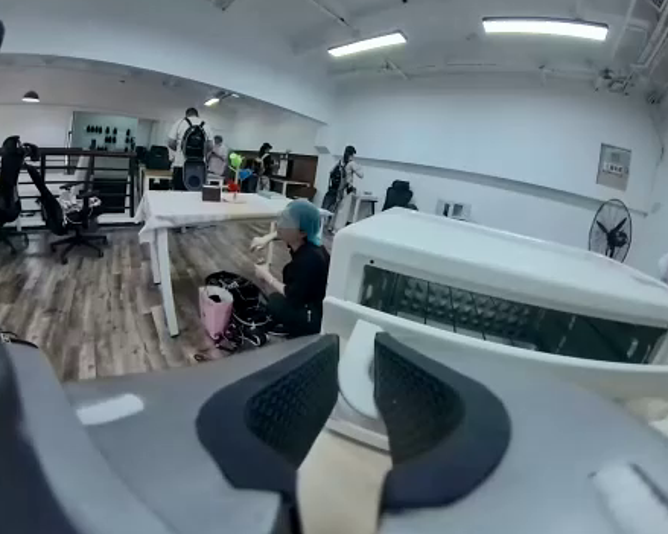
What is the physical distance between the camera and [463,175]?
3074mm

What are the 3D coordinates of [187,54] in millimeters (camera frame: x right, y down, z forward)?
(-2189, -2839, 2101)

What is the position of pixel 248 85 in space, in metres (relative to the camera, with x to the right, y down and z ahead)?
(-1.476, -2.853, 2.917)

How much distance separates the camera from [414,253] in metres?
0.167

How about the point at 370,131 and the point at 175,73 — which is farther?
the point at 370,131

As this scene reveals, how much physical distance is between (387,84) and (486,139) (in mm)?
2145

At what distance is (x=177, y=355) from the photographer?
1199 millimetres

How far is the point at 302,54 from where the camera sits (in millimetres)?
2974

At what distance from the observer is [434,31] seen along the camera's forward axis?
6.191ft

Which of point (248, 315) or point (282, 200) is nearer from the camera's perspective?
point (248, 315)

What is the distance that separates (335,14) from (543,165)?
3.556 meters

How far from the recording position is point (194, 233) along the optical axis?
9.603 feet

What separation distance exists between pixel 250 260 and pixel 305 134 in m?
3.810

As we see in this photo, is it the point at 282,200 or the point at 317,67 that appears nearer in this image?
the point at 282,200

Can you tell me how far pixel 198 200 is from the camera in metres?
1.450

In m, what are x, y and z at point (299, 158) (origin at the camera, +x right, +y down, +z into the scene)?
(-0.909, -2.626, 5.222)

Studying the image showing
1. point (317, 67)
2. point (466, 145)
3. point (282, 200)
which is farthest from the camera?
point (317, 67)

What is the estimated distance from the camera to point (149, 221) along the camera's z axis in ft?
3.168

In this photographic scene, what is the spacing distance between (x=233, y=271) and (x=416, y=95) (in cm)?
392.0

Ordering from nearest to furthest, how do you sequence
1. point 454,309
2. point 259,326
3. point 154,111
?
point 454,309 → point 259,326 → point 154,111

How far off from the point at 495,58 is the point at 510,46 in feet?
1.121

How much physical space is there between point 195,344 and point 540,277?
1609mm

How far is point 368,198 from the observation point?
4023 millimetres
